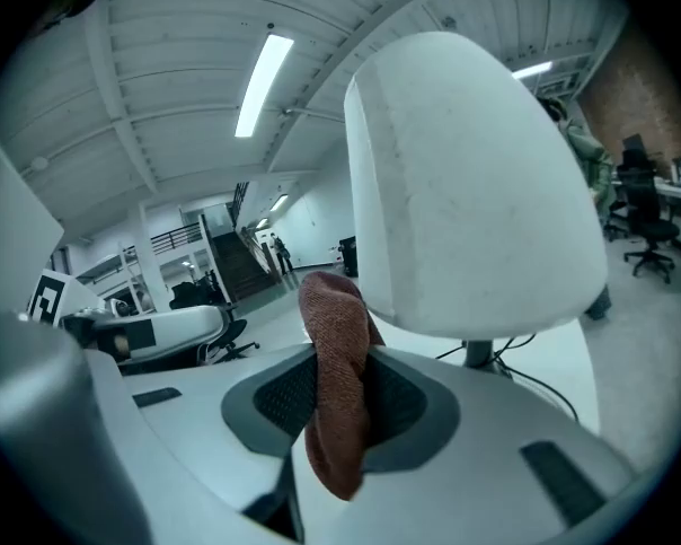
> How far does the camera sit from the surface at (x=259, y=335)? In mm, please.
Measured from the camera, the surface at (x=259, y=335) is 2336 millimeters away.
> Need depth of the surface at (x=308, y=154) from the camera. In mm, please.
Relative to the camera, the surface at (x=308, y=154) sits at a depth of 2984 millimeters.
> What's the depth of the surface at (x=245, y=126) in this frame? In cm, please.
The z-distance from the camera to the surface at (x=245, y=126) is 127.7 centimeters.
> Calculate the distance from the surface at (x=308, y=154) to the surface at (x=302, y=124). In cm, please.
The Euclidean distance from the surface at (x=308, y=154) to the surface at (x=302, y=124) measures 93.0 centimeters.
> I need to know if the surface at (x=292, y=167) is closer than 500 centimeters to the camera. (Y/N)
Y
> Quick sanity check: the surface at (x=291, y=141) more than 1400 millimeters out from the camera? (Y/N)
Y
